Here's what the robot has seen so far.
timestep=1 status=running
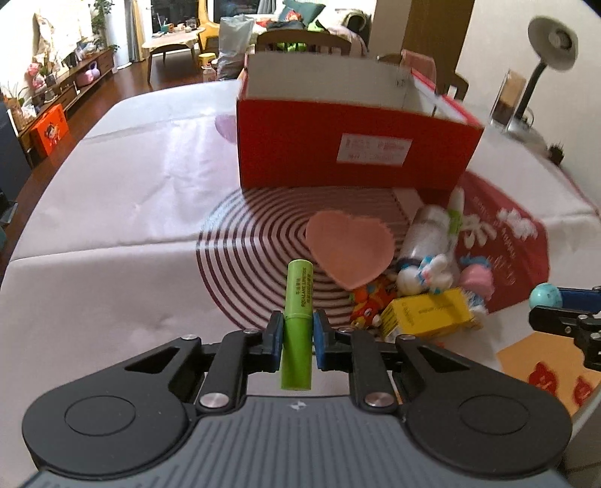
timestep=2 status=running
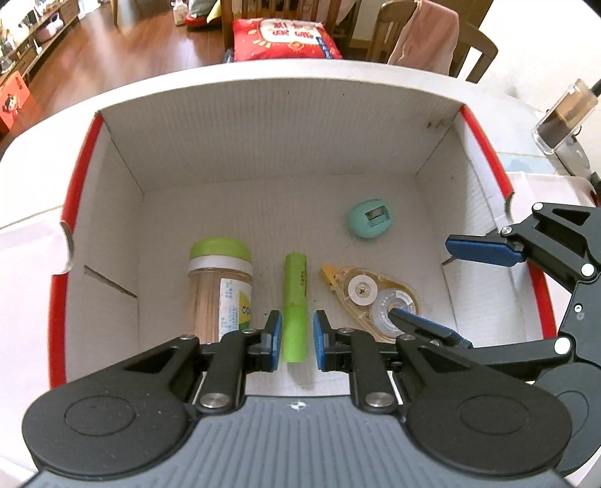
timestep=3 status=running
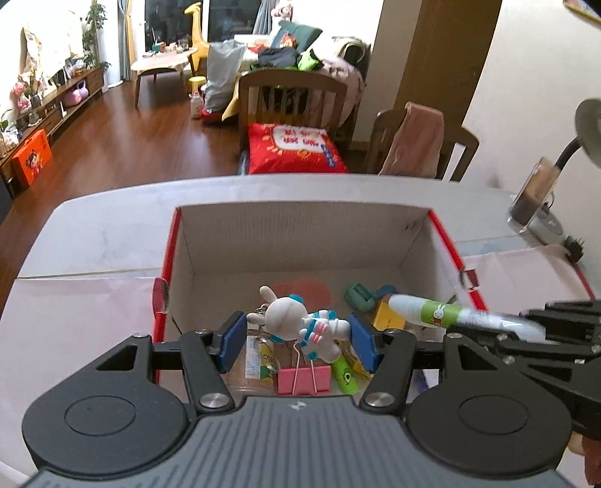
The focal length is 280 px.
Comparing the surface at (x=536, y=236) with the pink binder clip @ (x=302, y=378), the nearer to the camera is the pink binder clip @ (x=302, y=378).
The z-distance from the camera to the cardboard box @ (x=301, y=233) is 30.1 centimeters.
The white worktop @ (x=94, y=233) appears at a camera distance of 35.0 centimeters.
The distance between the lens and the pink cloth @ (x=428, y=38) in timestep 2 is 58.6 centimeters.
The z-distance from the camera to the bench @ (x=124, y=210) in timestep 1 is 26.8 centimeters.
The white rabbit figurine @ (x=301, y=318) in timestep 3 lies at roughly 14.7 centimeters from the camera.
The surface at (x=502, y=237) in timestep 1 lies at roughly 28.1 centimeters from the camera.
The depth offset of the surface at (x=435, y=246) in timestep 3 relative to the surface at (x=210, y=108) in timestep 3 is -181.1 centimeters.
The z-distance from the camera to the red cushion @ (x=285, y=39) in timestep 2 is 66.8 centimeters.
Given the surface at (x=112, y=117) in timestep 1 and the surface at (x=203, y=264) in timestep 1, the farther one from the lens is the surface at (x=112, y=117) in timestep 1.
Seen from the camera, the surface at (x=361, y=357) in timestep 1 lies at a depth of 8.2 centimeters.
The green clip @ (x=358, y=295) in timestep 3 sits 31.2 centimeters from the camera.
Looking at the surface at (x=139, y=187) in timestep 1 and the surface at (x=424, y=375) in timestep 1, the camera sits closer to the surface at (x=424, y=375) in timestep 1.
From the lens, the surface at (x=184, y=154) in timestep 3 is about 185.9 centimeters away.
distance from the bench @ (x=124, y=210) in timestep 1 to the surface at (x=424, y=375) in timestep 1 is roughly 31.4 centimeters
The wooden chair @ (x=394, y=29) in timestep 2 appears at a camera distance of 58.4 centimeters.
